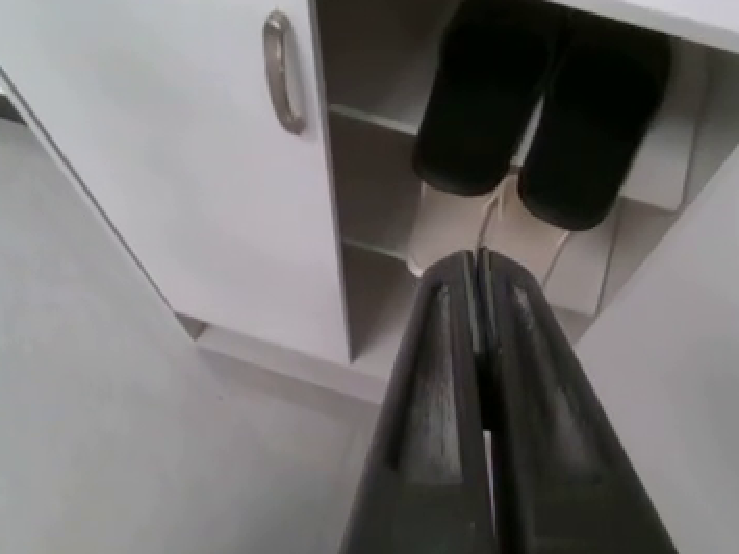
- Depth to point column 461, row 228, please. [centimeters]
= 81
- what depth is point column 132, row 380 at
[centimeters]
= 118
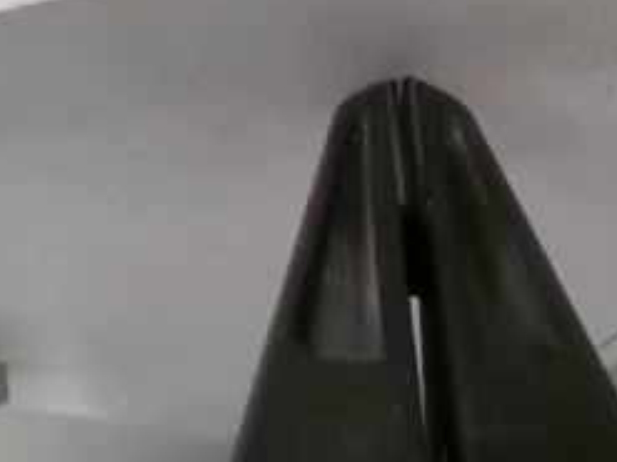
- Depth to point column 183, row 118, please. [centimeters]
= 15
- what depth is point column 203, row 81 at
[centimeters]
= 14
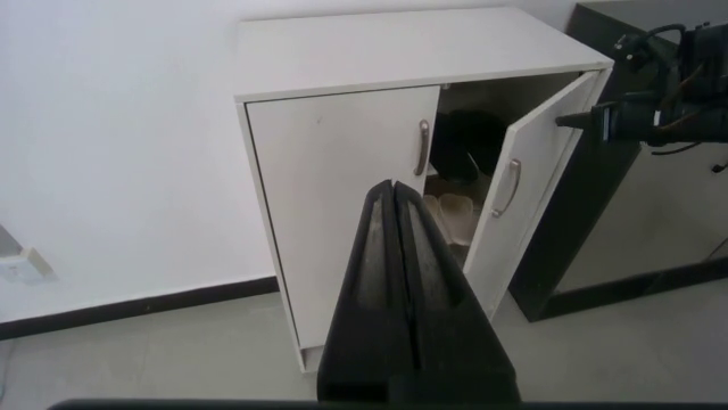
- Depth to point column 236, row 345, please. [centimeters]
= 109
- what depth is the cabinet at column 397, row 57 at
[centimeters]
= 54
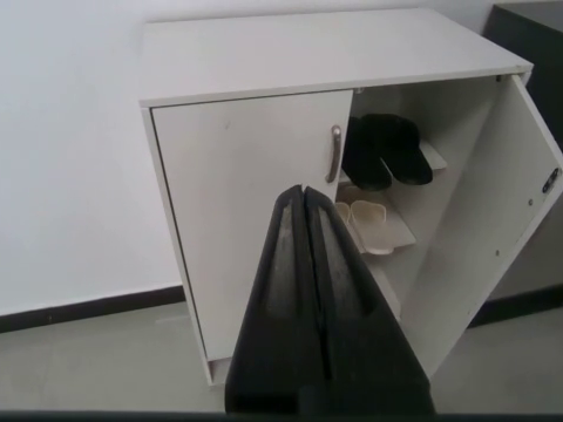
- Depth to the cabinet at column 249, row 152, please. [centimeters]
= 53
- what depth is point column 191, row 114 at
[centimeters]
= 46
